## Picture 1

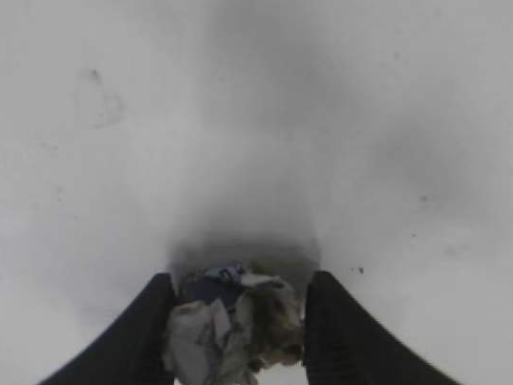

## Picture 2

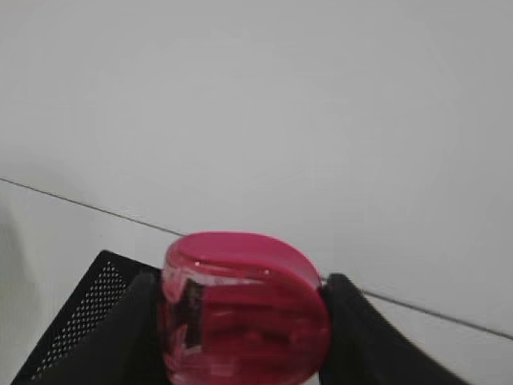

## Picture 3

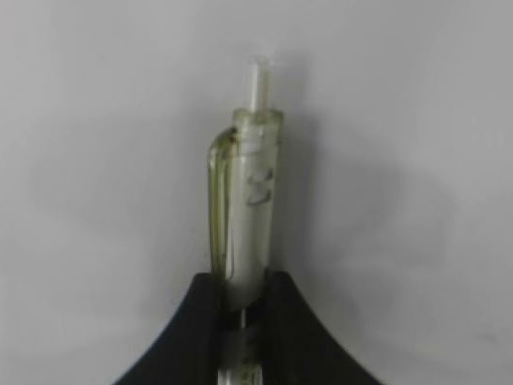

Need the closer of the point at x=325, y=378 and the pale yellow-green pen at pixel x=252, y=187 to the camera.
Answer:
the point at x=325, y=378
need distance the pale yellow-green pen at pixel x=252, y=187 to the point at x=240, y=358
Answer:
4.1 centimeters
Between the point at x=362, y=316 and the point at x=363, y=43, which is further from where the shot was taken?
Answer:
the point at x=362, y=316
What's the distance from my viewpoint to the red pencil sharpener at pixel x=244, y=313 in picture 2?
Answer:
10.5 centimeters
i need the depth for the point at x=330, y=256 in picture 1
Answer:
12.2 centimeters
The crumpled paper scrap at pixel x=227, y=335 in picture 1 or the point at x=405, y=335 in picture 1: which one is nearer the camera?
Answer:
the crumpled paper scrap at pixel x=227, y=335 in picture 1
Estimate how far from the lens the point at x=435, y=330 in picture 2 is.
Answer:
28.1 centimeters
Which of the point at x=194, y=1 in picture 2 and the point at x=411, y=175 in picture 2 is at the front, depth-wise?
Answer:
the point at x=411, y=175 in picture 2
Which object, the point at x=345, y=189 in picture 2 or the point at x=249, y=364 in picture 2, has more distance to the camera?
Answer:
the point at x=345, y=189 in picture 2
